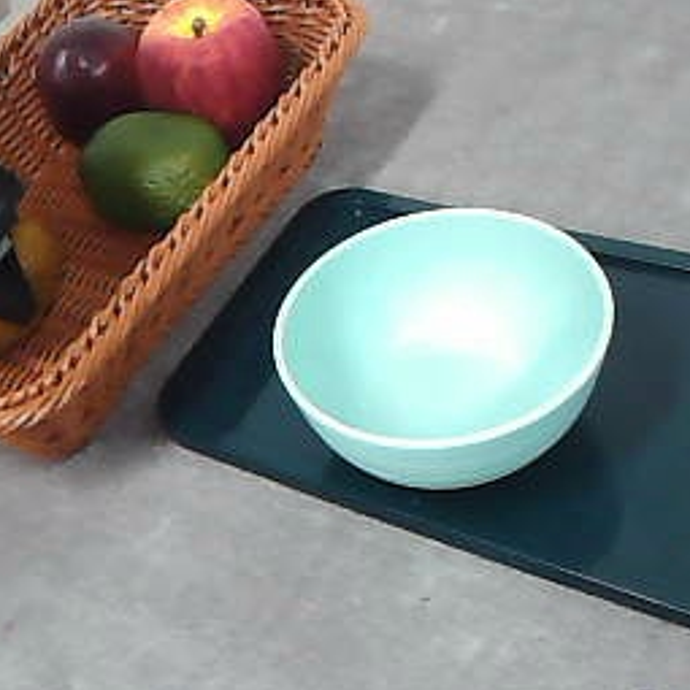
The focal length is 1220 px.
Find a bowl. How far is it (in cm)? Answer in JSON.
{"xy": [439, 339], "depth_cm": 49.1}
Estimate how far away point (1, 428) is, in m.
0.468
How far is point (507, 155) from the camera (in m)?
0.576
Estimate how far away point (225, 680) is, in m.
0.436
